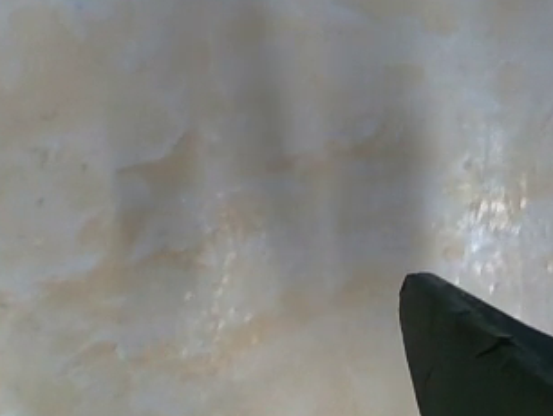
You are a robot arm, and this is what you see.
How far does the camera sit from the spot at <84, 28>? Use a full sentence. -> The depth of the spot at <84, 28> is 20.8 centimetres.
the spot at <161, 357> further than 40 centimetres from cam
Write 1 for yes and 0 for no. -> 0
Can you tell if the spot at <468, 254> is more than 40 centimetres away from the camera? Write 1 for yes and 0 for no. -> 0
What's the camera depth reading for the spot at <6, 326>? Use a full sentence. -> In this image, the depth of the spot at <6, 326> is roughly 22.3 centimetres.
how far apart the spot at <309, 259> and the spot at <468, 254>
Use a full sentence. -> From the spot at <309, 259> to the spot at <468, 254> it is 4.5 centimetres.
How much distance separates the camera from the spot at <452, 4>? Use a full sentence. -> From where the picture was taken, the spot at <452, 4> is about 20.0 centimetres away.
